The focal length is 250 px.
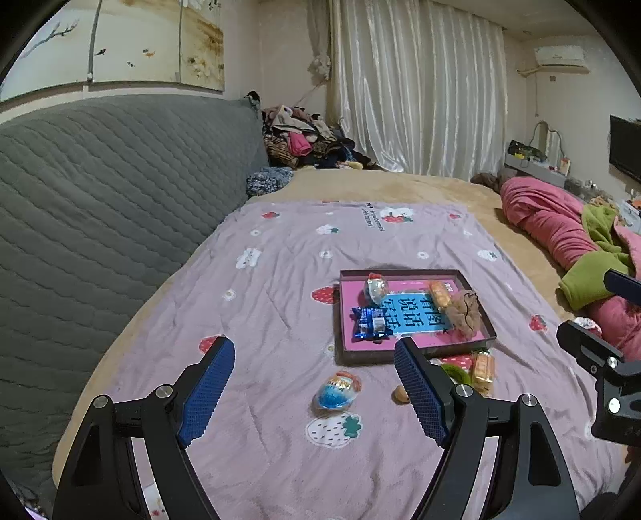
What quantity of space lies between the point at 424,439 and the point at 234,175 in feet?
4.094

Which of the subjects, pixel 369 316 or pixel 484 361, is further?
pixel 369 316

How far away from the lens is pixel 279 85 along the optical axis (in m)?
2.103

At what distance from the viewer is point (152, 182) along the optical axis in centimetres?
57.9

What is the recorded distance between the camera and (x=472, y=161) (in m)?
2.366

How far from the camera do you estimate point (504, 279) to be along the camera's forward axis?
0.544 metres

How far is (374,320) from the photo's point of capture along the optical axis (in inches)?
17.57

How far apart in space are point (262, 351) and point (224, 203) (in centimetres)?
81.7

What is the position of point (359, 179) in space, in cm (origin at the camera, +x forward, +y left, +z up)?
(139.8, -26.0, 57.0)

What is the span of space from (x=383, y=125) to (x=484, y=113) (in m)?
1.408

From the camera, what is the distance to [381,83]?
1.918 m

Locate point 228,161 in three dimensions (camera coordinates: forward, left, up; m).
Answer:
(1.063, 0.427, 0.545)

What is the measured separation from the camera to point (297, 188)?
127.3 cm

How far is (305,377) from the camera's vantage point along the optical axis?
14.79 inches

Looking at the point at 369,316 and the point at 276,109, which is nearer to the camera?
the point at 369,316

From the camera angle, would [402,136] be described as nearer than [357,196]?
No

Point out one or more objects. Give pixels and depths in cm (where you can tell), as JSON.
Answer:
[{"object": "orange snack bar", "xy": [438, 294], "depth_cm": 49.1}, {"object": "shallow pink-lined box tray", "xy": [415, 322], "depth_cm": 46.5}, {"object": "orange packet", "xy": [482, 370], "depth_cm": 32.0}, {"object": "grey quilted headboard", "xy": [100, 192]}, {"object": "clear toy egg", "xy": [375, 287]}, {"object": "blue egg toy", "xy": [336, 392], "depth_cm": 30.9}]

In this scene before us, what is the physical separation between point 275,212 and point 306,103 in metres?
2.053
